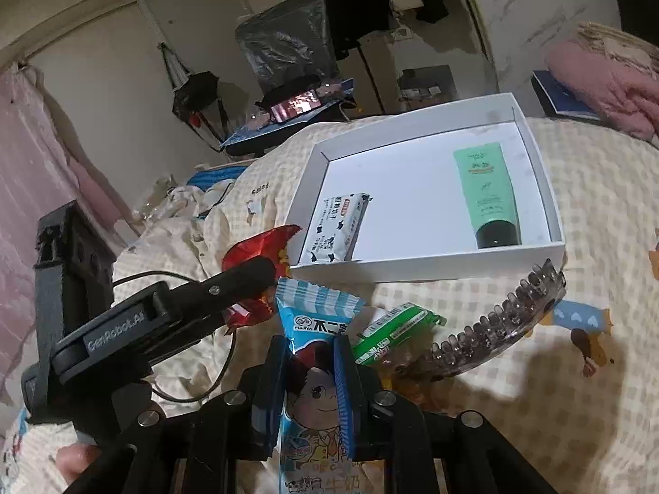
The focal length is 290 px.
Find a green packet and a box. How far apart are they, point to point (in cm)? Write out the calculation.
Green packet: at (393, 331), depth: about 18.4 cm
Box: at (543, 195), depth: about 16.7 cm
Offset across the image: about 16.7 cm
Depth offset = 18.4 - 16.7 = 1.7 cm
Total distance = sqrt(offset across the image^2 + depth offset^2) = sqrt(16.7^2 + 1.7^2) = 16.8 cm
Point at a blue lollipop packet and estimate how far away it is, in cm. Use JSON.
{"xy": [315, 416], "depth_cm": 9.9}
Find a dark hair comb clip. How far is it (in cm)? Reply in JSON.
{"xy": [502, 324], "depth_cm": 14.2}
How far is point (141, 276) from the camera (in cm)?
47.7
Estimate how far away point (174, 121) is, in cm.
134.2
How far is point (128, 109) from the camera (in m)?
1.118
